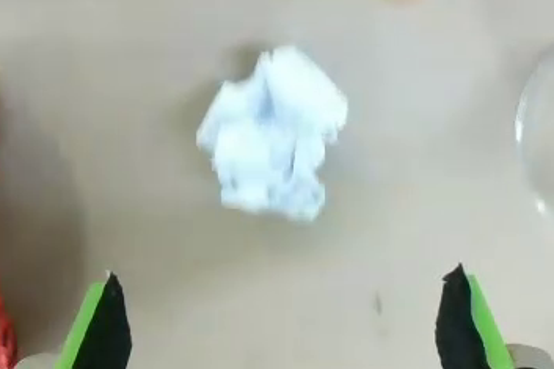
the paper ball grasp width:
4 cm
